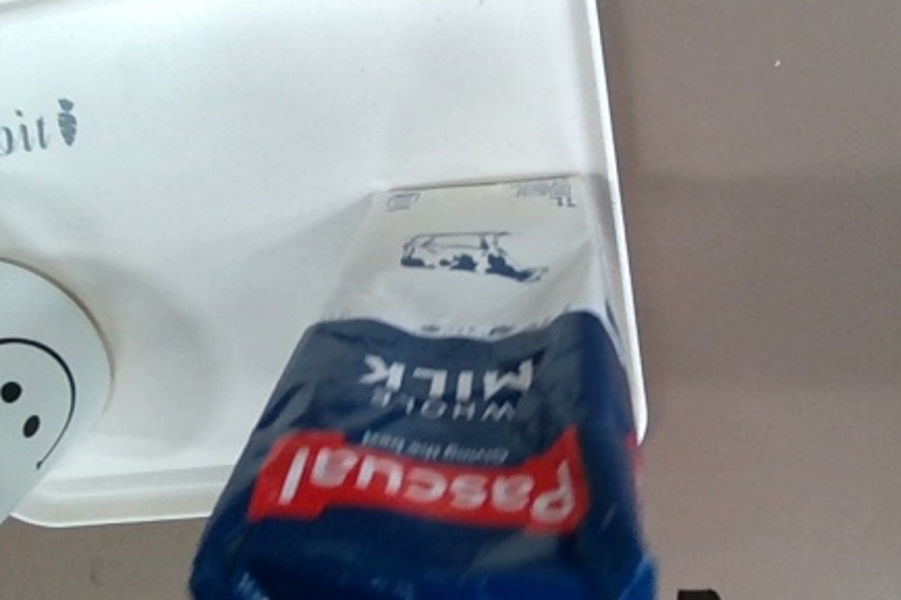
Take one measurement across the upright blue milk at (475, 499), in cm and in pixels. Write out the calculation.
Physical size ≈ 6.0 cm
Edges: (217, 504), (636, 496)
Size in pixels = √((636 - 217)² + (504 - 496)²) = 419 px
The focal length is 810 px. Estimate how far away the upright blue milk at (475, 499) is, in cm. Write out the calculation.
Depth = focal length · physical size / size in pixels = 810 · 6.0 / 419 = 11.6 cm
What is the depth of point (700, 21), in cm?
25.8
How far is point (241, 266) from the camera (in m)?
0.310
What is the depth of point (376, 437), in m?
0.125
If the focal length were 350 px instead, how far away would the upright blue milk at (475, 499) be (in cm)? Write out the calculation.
Depth = focal length · physical size / size in pixels = 350 · 6.0 / 419 = 5.0 cm
